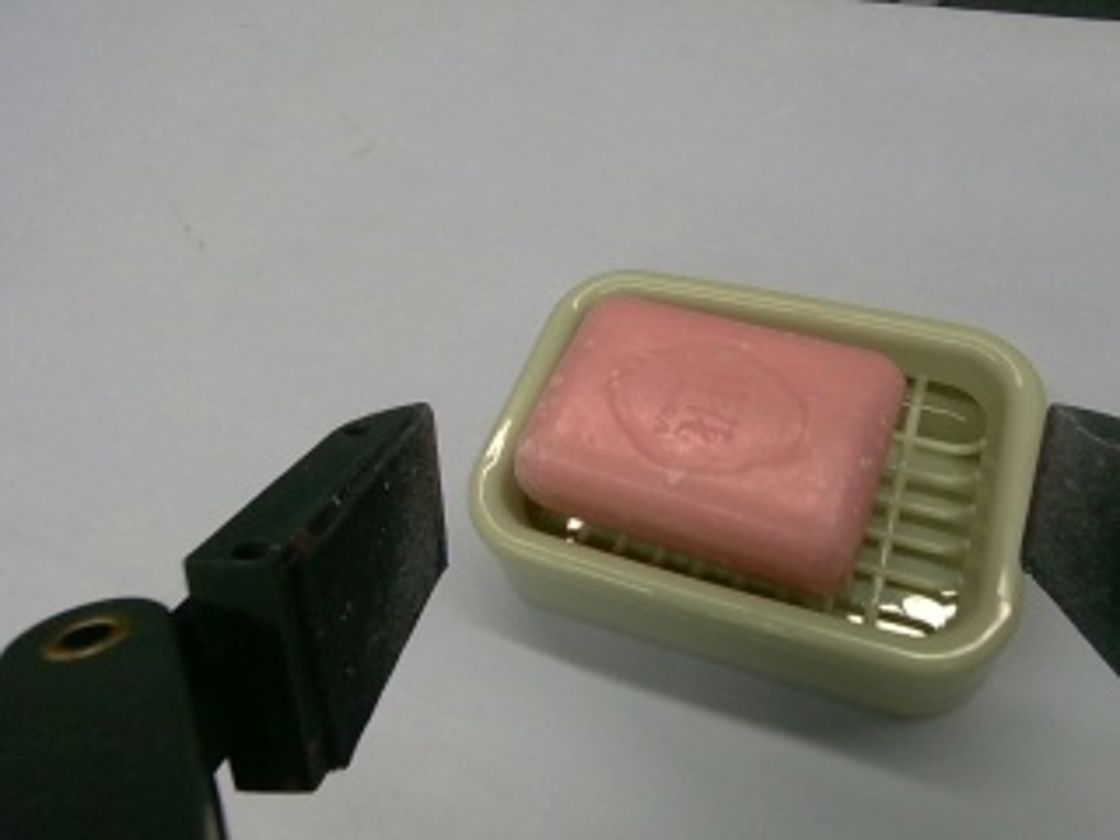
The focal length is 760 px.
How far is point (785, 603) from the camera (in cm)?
15.5
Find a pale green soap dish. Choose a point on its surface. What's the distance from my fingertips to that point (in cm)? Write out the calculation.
Where the fingertips would meet: at (731, 464), depth ≈ 11.2 cm
Pale green soap dish: at (890, 642), depth ≈ 14.7 cm
Forward = object depth - fingertip depth = 14.7 - 11.2 = 3.5 cm
Right of the fingertips ≈ 3.4 cm
Down from the fingertips ≈ 3.7 cm
Total distance = √(forward² + right² + down²) = √(3.5² + 3.4² + 3.7²) = 6.1 cm
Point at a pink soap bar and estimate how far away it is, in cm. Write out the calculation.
Position in the image: (712, 425)
Edges: (549, 388), (875, 482)
Size in the image = √((875 - 549)² + (482 - 388)²) = 339 px
Actual size ≈ 7.4 cm
Depth = focal length · actual size / size in the image = 760 · 7.4 / 339 = 16.6 cm
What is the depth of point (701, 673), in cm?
17.9
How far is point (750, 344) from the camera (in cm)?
16.9
